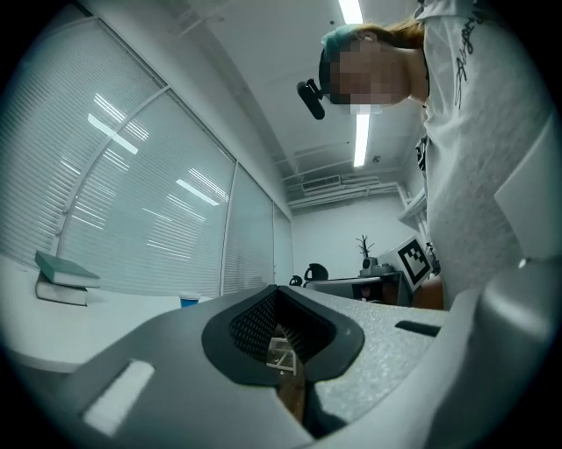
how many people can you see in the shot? There's one person in view.
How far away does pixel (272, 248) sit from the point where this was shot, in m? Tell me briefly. 2.12 m from the camera.
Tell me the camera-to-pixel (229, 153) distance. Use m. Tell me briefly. Its depth is about 1.45 m.
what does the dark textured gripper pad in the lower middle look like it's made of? It looks like black rubber or soft plastic.
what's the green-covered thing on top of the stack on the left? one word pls Book
